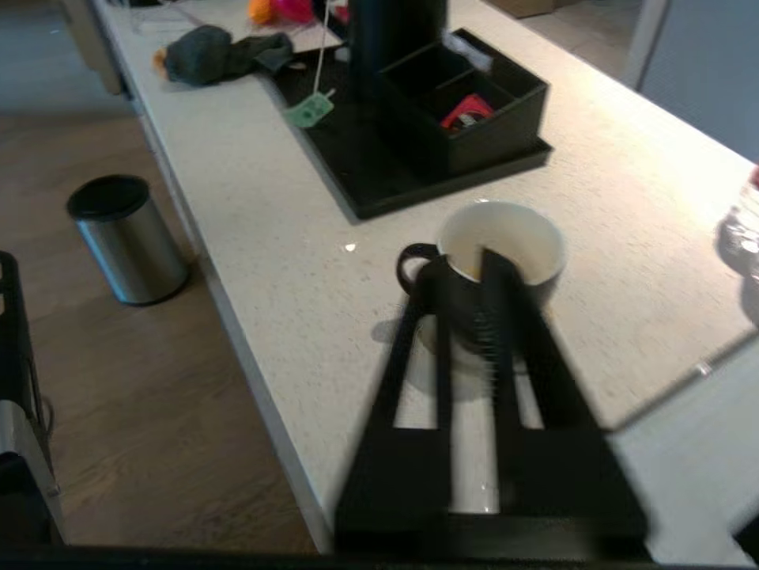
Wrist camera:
* **the bin at column 126, row 238 overall length:** 15 inches
* **Distance (the bin at column 126, row 238, the green tag at column 308, row 112):** 39 inches
* **depth order the bin at column 126, row 238 vs the green tag at column 308, row 112 - farther:** The bin
* **the bin at column 126, row 238 width:** 8 inches
